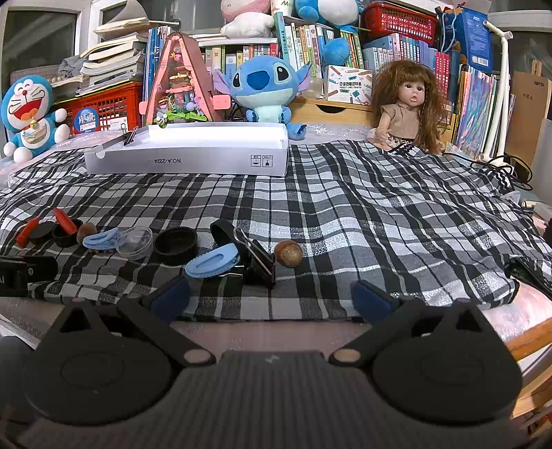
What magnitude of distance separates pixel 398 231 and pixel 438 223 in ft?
0.196

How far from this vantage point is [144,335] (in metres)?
0.062

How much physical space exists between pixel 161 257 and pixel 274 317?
0.089 metres

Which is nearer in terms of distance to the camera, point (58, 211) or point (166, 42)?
point (58, 211)

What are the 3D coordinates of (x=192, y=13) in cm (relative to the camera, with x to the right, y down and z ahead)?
(-29.7, -75.8, 68.4)

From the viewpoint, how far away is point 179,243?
0.179 meters

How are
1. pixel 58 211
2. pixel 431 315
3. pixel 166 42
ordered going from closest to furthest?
pixel 431 315 < pixel 58 211 < pixel 166 42

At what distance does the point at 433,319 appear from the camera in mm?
67

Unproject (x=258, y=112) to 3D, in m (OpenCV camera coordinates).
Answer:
(-0.031, -0.228, 0.509)

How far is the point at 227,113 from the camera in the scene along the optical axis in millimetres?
584

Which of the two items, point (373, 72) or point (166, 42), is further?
point (373, 72)

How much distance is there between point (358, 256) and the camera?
0.177 meters

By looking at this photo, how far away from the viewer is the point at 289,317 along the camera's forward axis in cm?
13.4

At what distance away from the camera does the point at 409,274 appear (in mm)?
164

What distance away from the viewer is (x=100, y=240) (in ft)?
0.550

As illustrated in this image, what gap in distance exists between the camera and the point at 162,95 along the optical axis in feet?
1.605

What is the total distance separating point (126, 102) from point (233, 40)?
1.042ft

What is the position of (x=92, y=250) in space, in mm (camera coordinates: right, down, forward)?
(-145, 24, 169)

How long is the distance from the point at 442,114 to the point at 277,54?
1.378 feet

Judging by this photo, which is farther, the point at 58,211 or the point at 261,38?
the point at 261,38

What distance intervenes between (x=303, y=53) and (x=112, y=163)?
548mm

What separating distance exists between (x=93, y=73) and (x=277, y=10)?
530 mm

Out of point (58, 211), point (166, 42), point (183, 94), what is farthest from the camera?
point (183, 94)
